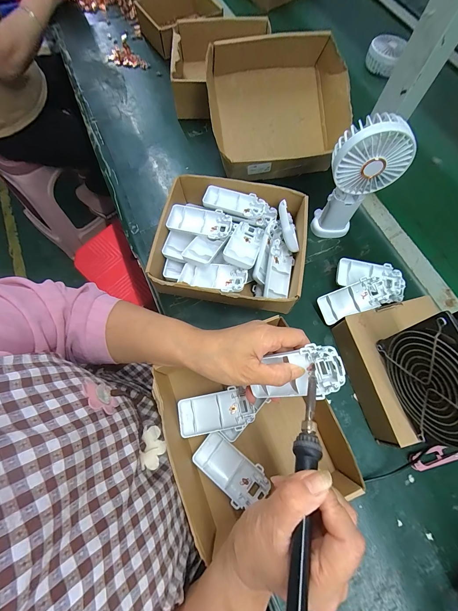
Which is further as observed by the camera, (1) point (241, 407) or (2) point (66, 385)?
(1) point (241, 407)

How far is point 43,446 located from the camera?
0.609 ft

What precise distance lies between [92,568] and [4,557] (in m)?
0.06

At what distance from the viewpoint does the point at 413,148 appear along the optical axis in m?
0.30

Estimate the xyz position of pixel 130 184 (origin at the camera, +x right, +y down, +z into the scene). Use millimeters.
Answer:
(-186, -228, 497)

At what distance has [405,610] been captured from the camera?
0.957ft

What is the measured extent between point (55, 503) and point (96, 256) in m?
0.70

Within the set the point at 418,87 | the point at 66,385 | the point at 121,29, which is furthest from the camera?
the point at 121,29

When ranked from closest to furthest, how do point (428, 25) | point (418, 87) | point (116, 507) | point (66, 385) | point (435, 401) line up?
1. point (116, 507)
2. point (66, 385)
3. point (435, 401)
4. point (428, 25)
5. point (418, 87)

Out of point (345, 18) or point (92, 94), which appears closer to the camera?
point (92, 94)

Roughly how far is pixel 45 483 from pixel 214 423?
0.19 m

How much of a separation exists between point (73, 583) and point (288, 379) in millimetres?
212

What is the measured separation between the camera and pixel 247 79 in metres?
0.48

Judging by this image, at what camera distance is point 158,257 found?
1.244 ft

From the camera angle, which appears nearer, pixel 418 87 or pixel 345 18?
pixel 418 87

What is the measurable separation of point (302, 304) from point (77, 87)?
697mm

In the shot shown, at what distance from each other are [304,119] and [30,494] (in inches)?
24.64

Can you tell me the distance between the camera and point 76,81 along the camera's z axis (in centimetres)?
59.6

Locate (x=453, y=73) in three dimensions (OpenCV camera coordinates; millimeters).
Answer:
(525, -542, 617)

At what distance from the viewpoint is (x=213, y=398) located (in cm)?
34.7

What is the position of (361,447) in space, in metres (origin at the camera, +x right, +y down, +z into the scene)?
(0.175, 0.188, 0.348)

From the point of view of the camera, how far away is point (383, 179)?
34.2cm

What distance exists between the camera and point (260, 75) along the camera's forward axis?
0.48 metres
